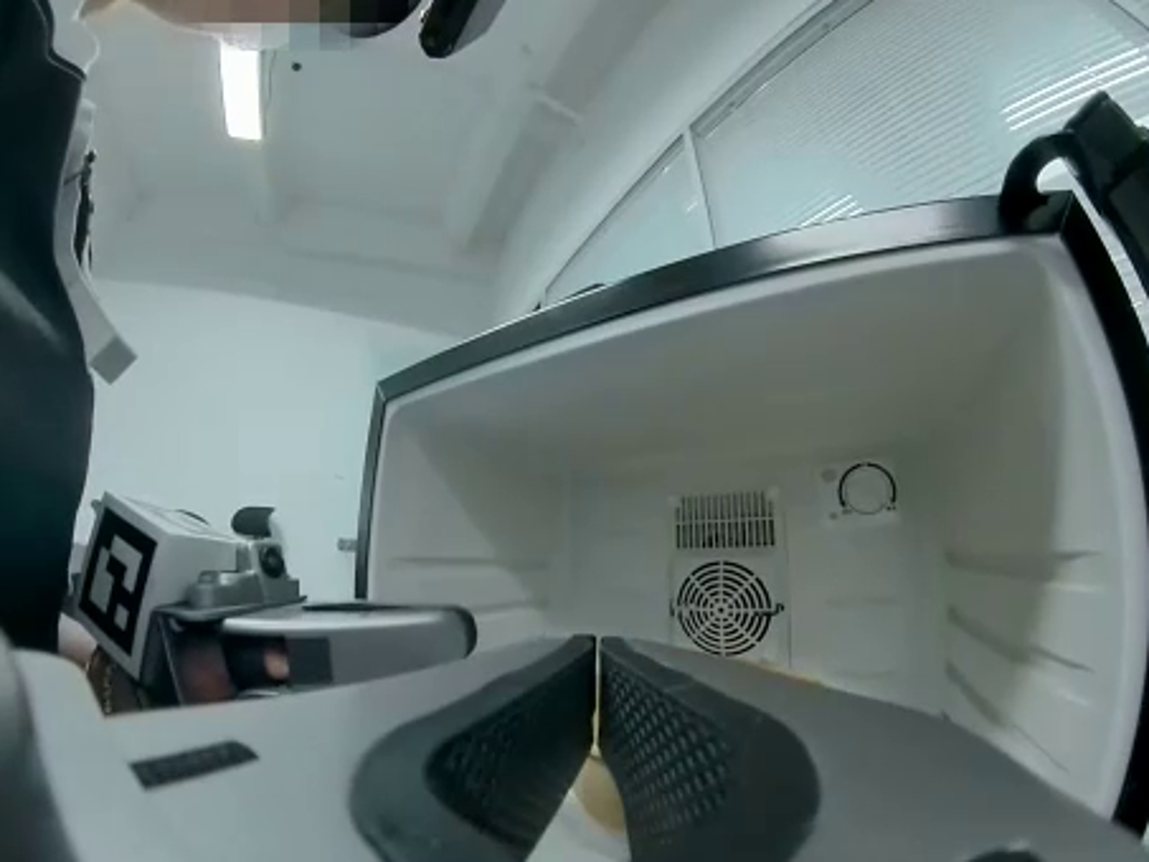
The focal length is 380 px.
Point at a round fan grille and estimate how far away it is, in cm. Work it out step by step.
Position in the image: (721, 604)
Edges: (689, 572), (759, 642)
Apparent span = √((759 − 689)² + (642 − 572)²) = 99 px
Actual span ≈ 8.4 cm
Distance = focal length × actual span ÷ apparent span = 380 × 8.4 ÷ 99 = 32.2 cm
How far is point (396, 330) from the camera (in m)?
2.300
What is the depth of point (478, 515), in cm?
31.7
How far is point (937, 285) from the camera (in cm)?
11.1
